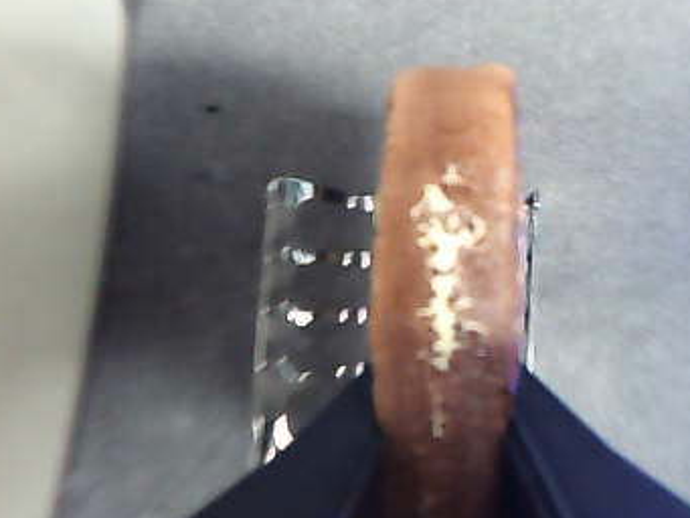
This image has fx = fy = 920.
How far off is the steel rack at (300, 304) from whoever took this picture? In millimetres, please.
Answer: 323 millimetres, roughly.
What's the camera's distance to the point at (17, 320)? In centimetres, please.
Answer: That's 27.6 centimetres.
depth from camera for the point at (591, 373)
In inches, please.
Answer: Depth: 11.7 inches.
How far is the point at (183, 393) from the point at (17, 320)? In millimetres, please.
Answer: It's about 75 millimetres.
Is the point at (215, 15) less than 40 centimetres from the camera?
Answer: yes
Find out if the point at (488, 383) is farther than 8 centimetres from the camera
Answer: yes
